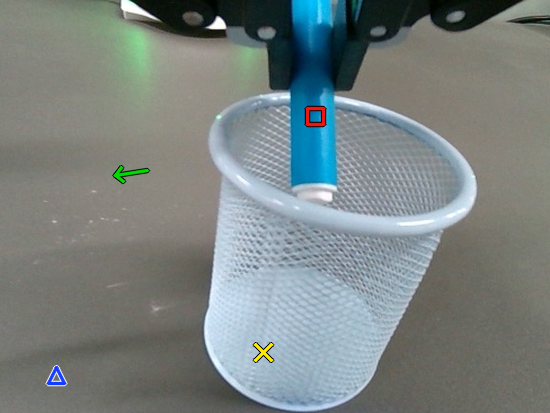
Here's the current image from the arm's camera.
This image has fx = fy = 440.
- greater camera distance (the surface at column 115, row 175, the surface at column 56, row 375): the surface at column 115, row 175
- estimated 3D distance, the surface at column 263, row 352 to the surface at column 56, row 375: 8.2 cm
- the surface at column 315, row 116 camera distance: 14.1 cm
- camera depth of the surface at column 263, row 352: 15.1 cm
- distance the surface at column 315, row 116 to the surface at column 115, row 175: 18.2 cm
